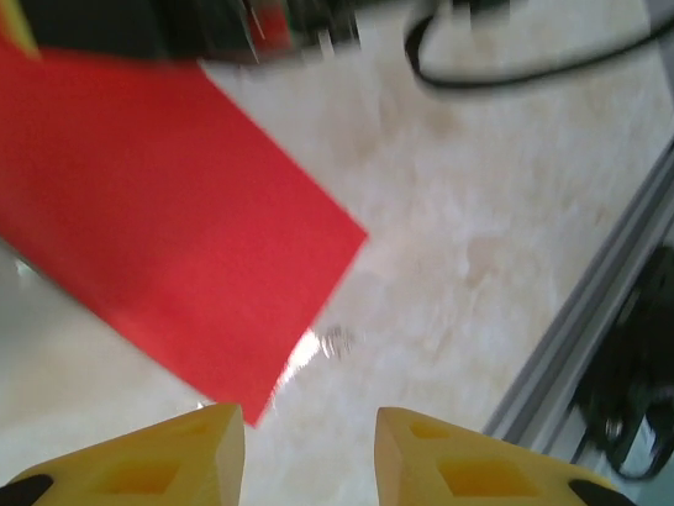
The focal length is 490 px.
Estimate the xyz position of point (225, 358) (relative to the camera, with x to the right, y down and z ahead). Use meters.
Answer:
(-0.042, 0.039, 0.178)

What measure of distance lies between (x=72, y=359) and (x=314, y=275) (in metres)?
0.097

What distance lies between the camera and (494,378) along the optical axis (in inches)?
11.08

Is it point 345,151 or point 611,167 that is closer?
point 345,151

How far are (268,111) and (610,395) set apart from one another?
1.006 feet

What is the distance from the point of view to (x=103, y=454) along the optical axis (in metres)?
0.067

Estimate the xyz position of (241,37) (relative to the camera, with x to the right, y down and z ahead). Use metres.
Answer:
(-0.018, -0.041, 0.091)

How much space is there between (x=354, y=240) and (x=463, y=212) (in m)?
0.081

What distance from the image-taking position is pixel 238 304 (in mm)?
183

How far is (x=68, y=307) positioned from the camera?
14.7 cm

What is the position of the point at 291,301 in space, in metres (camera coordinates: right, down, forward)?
(-0.019, 0.020, 0.198)

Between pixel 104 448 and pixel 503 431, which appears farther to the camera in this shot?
pixel 503 431

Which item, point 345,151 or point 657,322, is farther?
point 657,322

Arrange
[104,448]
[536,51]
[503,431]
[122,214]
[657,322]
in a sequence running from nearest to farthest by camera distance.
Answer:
[104,448] → [122,214] → [503,431] → [536,51] → [657,322]

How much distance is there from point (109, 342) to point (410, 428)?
4.48 inches

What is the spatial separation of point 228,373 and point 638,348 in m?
0.319

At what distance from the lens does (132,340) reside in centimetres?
15.8

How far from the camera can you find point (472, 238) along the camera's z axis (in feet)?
0.905

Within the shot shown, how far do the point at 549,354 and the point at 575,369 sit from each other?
1.30 inches

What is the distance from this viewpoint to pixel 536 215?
1.050 feet

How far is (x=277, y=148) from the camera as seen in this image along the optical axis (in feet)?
0.651

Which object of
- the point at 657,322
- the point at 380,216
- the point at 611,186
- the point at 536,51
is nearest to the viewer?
the point at 380,216

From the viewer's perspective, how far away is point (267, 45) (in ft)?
0.312
